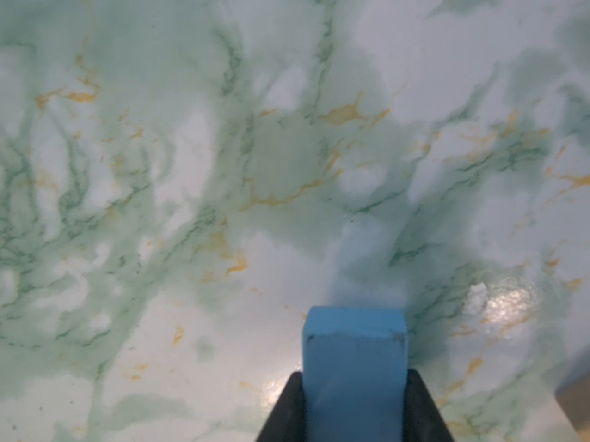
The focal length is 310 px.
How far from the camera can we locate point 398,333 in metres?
0.075

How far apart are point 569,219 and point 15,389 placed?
222 millimetres

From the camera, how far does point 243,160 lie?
10.7 centimetres

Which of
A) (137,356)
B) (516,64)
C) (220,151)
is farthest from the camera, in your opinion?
(137,356)

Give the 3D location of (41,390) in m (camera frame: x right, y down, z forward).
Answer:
(-0.105, 0.066, 0.151)

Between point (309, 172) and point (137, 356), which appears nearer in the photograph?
point (309, 172)

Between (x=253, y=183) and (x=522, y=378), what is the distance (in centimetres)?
10.7

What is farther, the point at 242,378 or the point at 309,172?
the point at 242,378

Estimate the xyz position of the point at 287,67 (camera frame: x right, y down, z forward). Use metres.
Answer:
(-0.002, -0.045, 0.097)

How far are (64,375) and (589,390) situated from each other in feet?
0.633

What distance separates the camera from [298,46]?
0.095 meters

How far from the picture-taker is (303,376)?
79mm

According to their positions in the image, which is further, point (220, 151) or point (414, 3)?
point (220, 151)

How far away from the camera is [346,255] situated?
0.102 meters

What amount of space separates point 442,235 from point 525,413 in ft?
0.206

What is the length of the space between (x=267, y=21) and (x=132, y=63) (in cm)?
4.8

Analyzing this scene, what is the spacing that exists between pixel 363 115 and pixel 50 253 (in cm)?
12.9

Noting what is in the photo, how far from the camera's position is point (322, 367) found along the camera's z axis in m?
0.078

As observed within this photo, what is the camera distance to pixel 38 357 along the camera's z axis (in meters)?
0.148

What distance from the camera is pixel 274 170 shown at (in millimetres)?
104

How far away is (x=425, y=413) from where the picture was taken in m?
0.067

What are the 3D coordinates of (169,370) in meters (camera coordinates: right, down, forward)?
(-0.047, 0.054, 0.130)

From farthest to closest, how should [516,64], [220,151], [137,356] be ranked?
1. [137,356]
2. [220,151]
3. [516,64]
